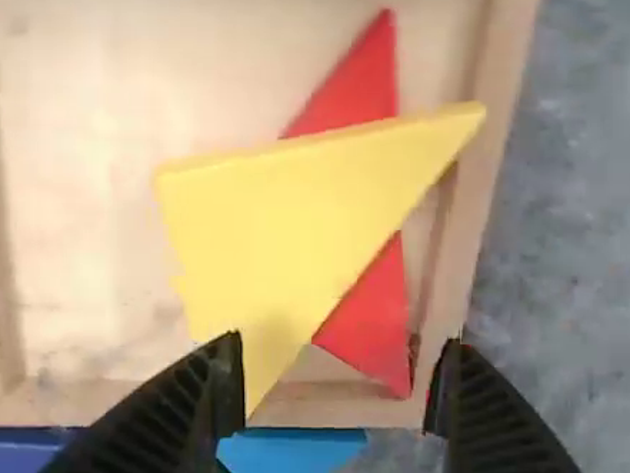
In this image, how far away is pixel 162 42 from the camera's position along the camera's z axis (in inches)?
5.38

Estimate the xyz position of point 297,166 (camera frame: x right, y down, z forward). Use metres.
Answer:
(-0.004, -0.015, 0.142)

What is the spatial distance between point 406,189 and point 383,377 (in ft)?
0.18

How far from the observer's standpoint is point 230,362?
0.12 meters

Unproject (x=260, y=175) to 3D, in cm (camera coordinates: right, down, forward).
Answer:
(-1.2, -1.3, 14.2)

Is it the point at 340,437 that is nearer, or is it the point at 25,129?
the point at 25,129

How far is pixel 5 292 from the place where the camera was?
15.4 cm

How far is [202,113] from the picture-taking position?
143 mm

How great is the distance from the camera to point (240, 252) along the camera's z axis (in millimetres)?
150

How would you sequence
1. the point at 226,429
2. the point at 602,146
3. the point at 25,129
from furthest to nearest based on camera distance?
the point at 602,146, the point at 25,129, the point at 226,429

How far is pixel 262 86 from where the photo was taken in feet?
0.47

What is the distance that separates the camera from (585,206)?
0.564 feet

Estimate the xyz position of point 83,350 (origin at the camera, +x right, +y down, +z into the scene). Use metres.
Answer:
(-0.059, 0.029, 0.164)

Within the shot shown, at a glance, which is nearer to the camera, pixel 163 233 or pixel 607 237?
pixel 163 233

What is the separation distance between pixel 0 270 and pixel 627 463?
0.645 feet

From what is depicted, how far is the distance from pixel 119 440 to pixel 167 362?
3.01 inches

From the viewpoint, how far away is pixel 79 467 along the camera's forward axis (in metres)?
0.09

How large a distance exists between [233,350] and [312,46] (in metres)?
0.07

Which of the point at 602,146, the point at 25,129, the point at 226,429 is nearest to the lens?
the point at 226,429

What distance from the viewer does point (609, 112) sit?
162mm

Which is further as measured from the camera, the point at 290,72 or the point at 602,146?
the point at 602,146

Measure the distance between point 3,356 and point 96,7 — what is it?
8.7 centimetres
